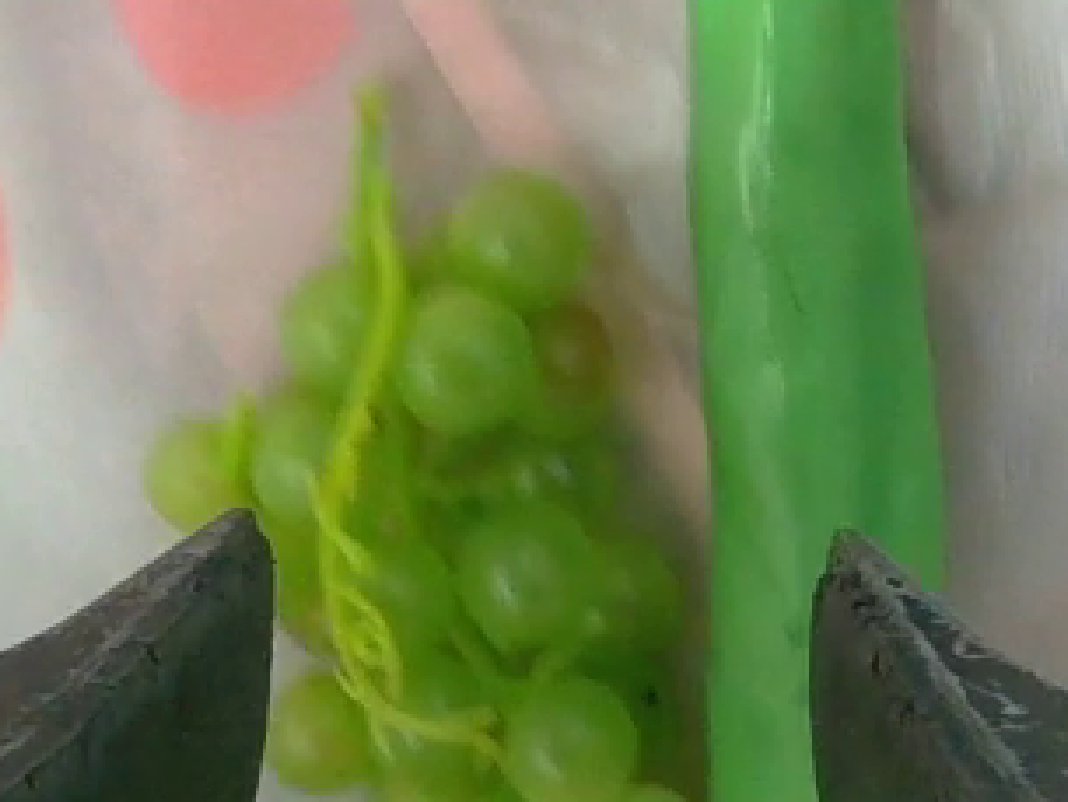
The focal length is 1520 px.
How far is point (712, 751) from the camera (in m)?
0.20
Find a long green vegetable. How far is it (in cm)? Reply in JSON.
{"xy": [793, 229], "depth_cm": 18.1}
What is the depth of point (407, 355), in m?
0.20
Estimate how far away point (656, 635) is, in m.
0.21
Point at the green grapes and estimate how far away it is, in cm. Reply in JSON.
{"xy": [477, 544], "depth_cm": 20.0}
